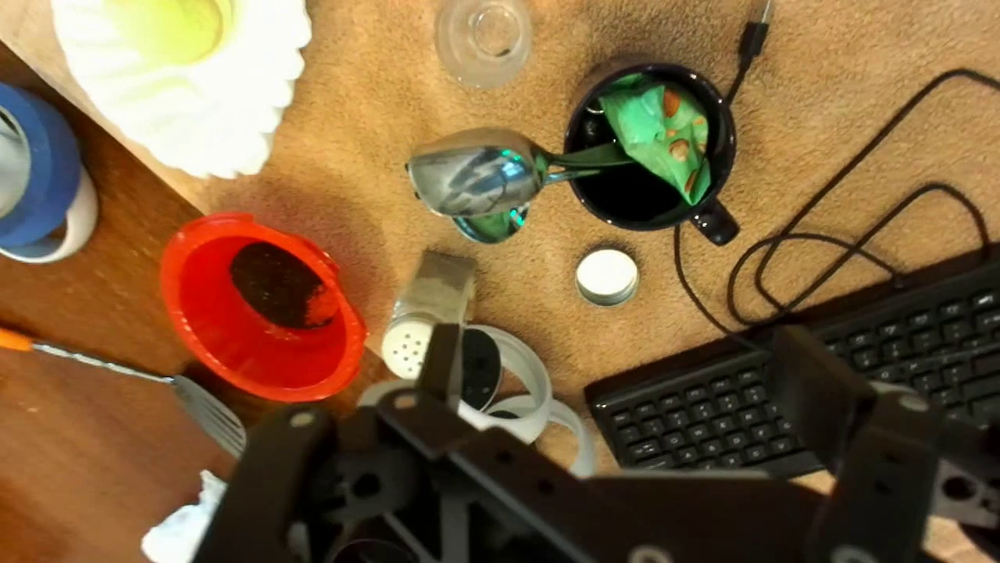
breadth of the red bowl: 14.7 cm.
the green packet real-world length: 6.3 cm.
closer one (the metal spoon near [477, 170], the red bowl): The metal spoon.
farther object (the black cup | the green packet): The black cup.
the green packet width: 4.1 cm.
